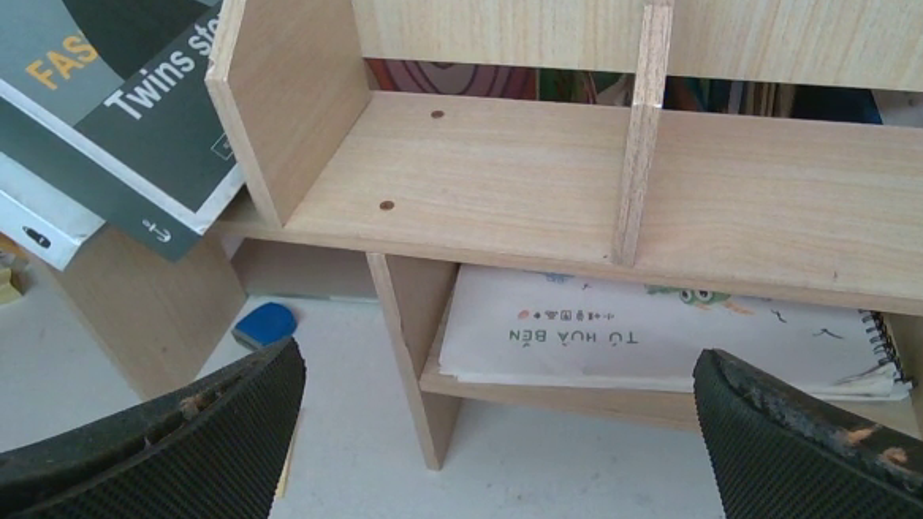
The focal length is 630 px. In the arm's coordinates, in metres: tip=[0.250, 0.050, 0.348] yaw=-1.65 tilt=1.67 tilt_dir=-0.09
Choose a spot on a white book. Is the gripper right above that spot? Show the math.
White book: at (40, 215)
Spot straight below the gripper: below the picture
Error right in the picture ~ -0.216 m
Error up in the picture ~ 0.131 m
Picture right, in the arm's axes = (cos(yaw), sin(yaw)) = (cos(-1.65), sin(-1.65)) = (-0.079, -0.997)
Picture up, in the arm's axes = (-sin(yaw), cos(yaw)) = (0.997, -0.079)
Move = error right * picture right + error up * picture up = -0.216 * (-0.079, -0.997) + 0.131 * (0.997, -0.079) = (0.148, 0.205) m
Goal = tip + move = (0.250, 0.050) + (0.148, 0.205) = (0.398, 0.255) m
Distance to move = sqrt(0.148**2 + 0.205**2) = 0.253 m
Lined up (within 0.02 m)? 0.253 >= 0.02, so no
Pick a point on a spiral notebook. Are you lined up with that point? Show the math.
Spiral notebook: at (535, 329)
Spot straight below the gripper: below the picture
Error right in the picture ~ 0.011 m
Error up in the picture ~ 0.185 m
Picture right, in the arm's axes = (cos(yaw), sin(yaw)) = (cos(-1.65), sin(-1.65)) = (-0.079, -0.997)
Picture up, in the arm's axes = (-sin(yaw), cos(yaw)) = (0.997, -0.079)
Move = error right * picture right + error up * picture up = 0.011 * (-0.079, -0.997) + 0.185 * (0.997, -0.079) = (0.184, -0.026) m
Goal = tip + move = (0.250, 0.050) + (0.184, -0.026) = (0.434, 0.024) m
Distance to move = sqrt(0.184**2 + (-0.026)**2) = 0.186 m
Lined up (within 0.02 m)? 0.186 >= 0.02, so no
